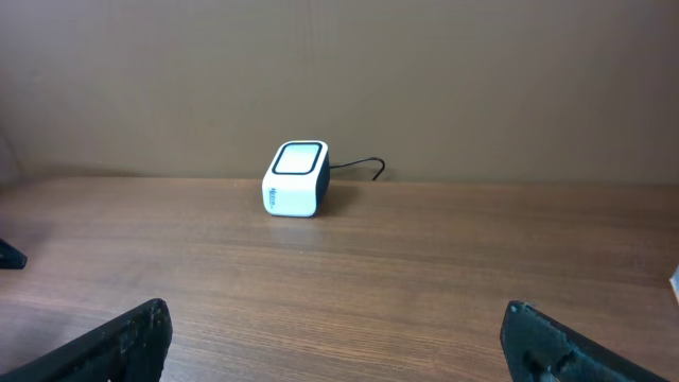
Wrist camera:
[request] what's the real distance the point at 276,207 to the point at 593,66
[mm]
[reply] About 509 mm.
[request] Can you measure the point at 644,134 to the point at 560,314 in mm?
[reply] Just about 370 mm.
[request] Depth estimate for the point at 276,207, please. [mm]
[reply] The camera is 542 mm from the point at 276,207.
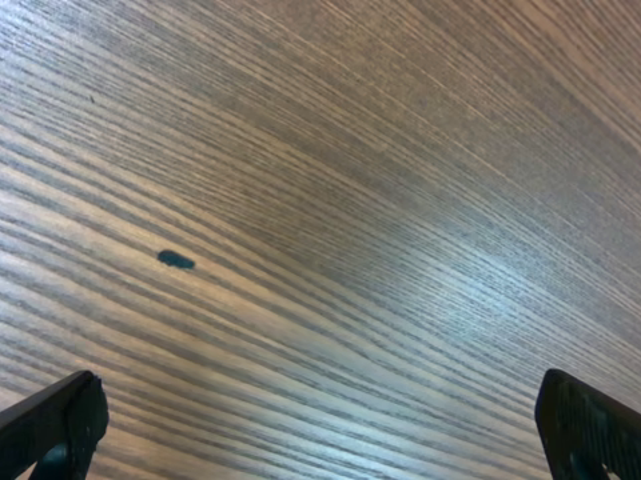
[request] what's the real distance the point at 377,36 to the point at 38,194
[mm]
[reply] About 128 mm.
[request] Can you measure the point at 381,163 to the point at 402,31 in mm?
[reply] Just about 49 mm.
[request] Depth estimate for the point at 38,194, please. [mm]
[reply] The camera is 140 mm from the point at 38,194.
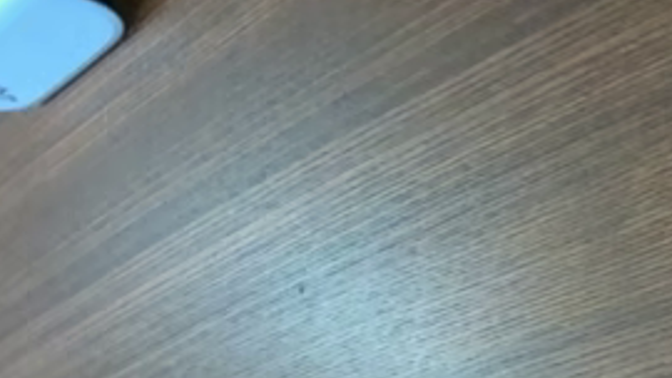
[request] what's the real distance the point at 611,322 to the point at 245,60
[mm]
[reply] About 175 mm.
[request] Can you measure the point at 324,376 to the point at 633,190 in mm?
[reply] Just about 142 mm.
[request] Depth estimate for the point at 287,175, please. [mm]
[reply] The camera is 324 mm from the point at 287,175.
